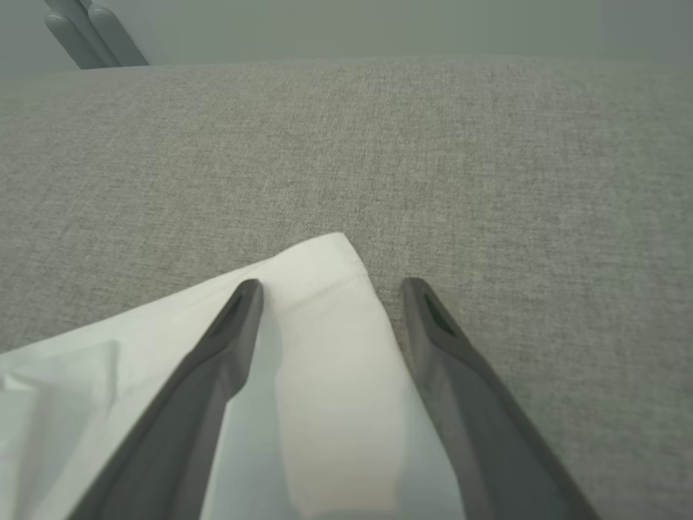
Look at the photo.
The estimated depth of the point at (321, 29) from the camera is 42.5 centimeters.
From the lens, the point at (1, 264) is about 12.8 centimeters away.
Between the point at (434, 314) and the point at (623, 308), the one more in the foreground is the point at (434, 314).
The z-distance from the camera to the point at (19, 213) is 14.0 centimeters.
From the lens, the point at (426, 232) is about 12.8 centimeters away.
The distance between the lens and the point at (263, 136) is 15.4 centimeters.
